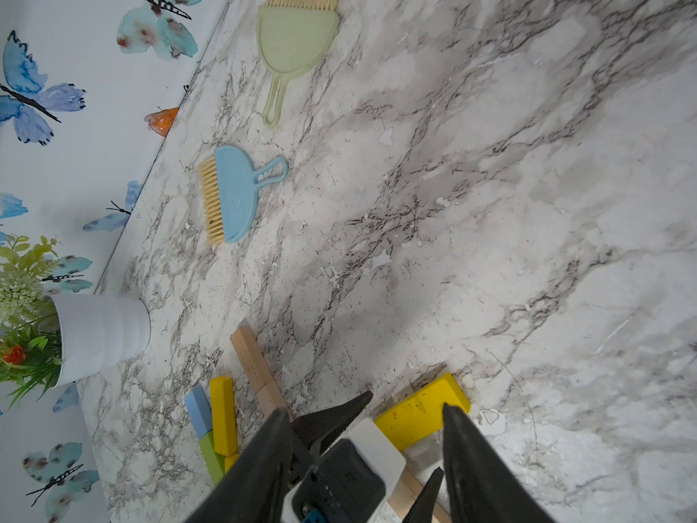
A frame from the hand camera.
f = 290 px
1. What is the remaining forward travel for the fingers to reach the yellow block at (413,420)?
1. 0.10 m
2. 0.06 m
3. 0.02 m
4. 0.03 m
1. 0.10 m
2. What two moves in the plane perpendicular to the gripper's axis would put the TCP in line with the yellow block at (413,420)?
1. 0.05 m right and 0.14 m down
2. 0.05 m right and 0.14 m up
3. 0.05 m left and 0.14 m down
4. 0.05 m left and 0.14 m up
1. 0.05 m right and 0.14 m down
